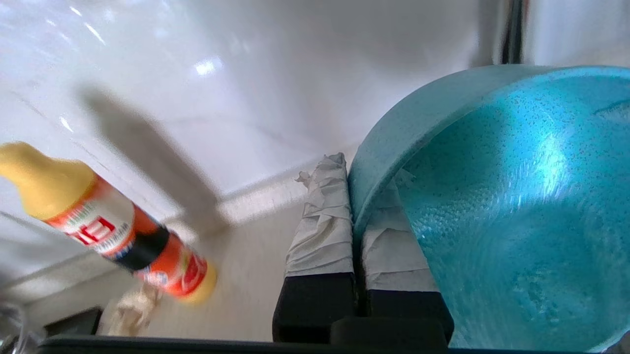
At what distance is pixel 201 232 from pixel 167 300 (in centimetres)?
10.2

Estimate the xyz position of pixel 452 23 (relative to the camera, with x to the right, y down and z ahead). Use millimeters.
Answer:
(146, -167, 337)

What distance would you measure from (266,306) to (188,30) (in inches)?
11.66

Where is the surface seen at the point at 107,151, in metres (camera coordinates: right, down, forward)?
(-0.246, -0.035, 0.377)

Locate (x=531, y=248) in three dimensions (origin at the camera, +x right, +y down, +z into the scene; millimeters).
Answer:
(118, 37, 172)

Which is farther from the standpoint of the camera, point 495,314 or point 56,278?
point 56,278

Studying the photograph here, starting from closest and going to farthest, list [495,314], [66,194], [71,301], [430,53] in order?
1. [495,314]
2. [66,194]
3. [430,53]
4. [71,301]

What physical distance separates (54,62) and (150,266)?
0.722 ft

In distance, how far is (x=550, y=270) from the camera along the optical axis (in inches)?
6.58

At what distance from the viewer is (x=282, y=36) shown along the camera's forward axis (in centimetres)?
32.0

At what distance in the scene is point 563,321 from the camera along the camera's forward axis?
15.6 centimetres

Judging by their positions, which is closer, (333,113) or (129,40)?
(129,40)

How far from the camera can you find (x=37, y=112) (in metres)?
0.334

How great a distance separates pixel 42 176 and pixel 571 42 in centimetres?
54.9

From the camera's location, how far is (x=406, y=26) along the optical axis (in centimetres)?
33.3

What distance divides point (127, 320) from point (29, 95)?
28.9cm

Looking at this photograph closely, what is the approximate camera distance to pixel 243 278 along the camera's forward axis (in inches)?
15.63

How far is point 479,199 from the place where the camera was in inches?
6.94

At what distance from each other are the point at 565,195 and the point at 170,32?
1.101 feet

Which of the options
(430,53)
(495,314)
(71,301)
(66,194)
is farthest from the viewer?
(71,301)

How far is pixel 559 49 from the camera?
37.3cm

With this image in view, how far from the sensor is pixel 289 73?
34.7 cm

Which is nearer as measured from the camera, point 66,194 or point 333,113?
point 66,194
